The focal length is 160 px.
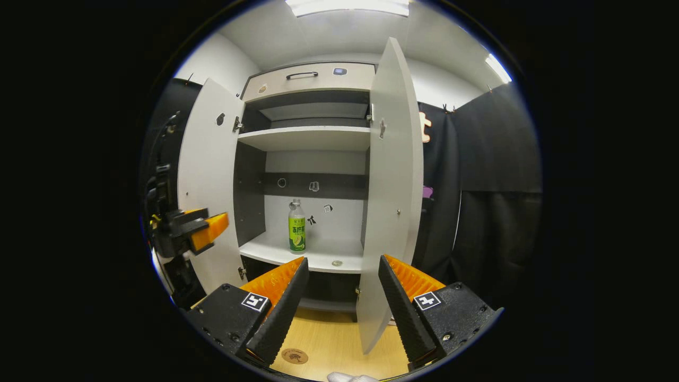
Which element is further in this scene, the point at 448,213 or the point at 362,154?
the point at 448,213

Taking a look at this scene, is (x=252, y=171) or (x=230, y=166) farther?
(x=252, y=171)

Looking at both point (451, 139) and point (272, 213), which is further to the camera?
point (451, 139)

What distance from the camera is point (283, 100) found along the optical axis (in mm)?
436

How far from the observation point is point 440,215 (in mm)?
1008

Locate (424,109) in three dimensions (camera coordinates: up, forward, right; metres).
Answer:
(0.857, 0.900, 0.671)

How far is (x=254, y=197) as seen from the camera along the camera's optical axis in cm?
61.5

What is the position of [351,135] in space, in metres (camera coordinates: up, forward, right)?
(0.232, 0.438, 0.036)

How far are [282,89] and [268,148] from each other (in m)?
0.313

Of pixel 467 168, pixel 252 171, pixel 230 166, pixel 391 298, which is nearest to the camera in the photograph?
pixel 391 298

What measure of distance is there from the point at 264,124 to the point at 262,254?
0.640 metres

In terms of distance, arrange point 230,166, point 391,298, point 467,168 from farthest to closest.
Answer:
point 467,168, point 230,166, point 391,298

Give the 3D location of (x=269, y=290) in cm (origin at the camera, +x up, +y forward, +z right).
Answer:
(-6.8, 8.6, -4.9)

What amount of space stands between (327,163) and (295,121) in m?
0.302

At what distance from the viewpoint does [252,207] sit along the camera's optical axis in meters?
0.600

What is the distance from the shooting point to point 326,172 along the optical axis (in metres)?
0.668

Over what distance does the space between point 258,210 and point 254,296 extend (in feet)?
2.167

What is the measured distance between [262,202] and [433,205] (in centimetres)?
107.1

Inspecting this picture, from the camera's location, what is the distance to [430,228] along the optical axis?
101.8 centimetres

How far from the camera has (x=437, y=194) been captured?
99.5 cm

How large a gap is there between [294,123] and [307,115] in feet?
0.296

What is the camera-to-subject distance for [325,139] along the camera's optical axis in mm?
491

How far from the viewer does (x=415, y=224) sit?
0.178 m
